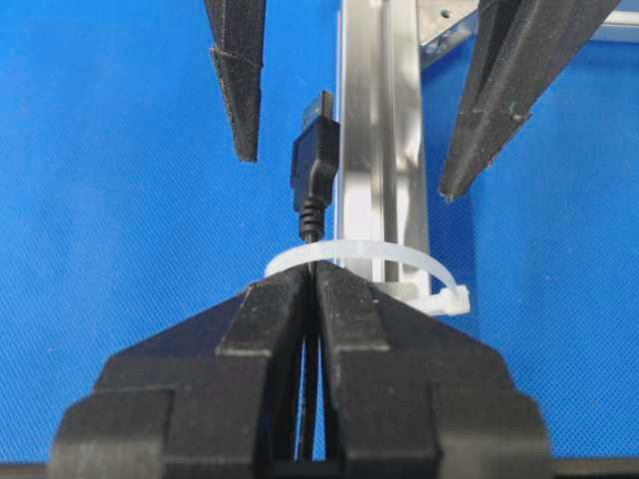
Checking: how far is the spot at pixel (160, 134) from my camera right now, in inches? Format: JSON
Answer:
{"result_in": 10.2}
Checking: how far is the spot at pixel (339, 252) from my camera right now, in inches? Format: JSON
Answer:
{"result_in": 6.0}
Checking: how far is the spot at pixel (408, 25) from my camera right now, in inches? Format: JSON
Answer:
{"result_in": 9.8}
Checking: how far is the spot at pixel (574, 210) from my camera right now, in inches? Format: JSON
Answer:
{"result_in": 9.8}
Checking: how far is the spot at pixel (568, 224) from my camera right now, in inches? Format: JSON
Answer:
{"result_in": 9.7}
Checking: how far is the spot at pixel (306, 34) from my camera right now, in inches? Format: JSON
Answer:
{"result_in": 11.2}
